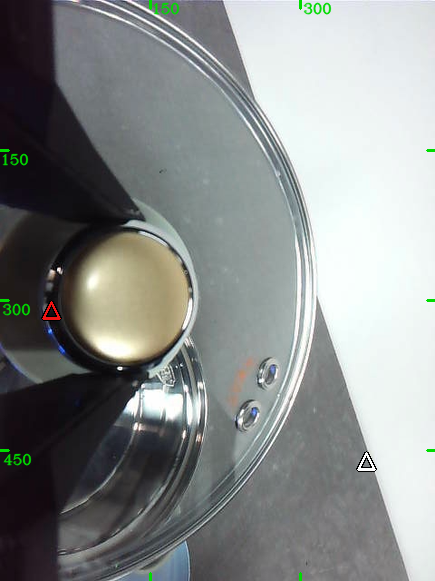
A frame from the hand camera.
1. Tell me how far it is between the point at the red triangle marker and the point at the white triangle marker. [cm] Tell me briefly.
Roughly 96.3 cm.
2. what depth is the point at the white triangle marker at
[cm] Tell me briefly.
The depth is 91.5 cm.
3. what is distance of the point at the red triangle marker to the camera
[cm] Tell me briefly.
Roughly 10.3 cm.
